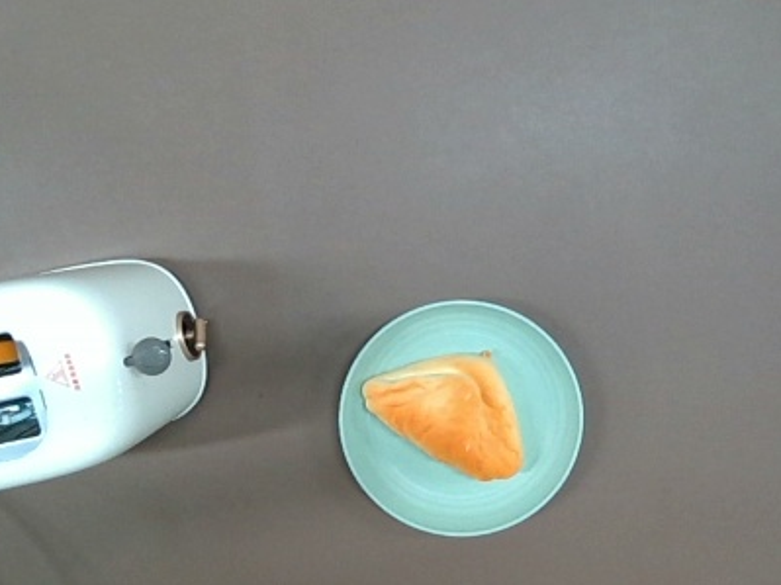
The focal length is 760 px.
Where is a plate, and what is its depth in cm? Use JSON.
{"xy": [431, 497], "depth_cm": 64.3}
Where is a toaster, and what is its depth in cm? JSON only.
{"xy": [14, 382], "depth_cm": 47.2}
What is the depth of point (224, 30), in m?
0.588
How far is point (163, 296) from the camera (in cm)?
56.9
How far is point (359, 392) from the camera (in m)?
0.622
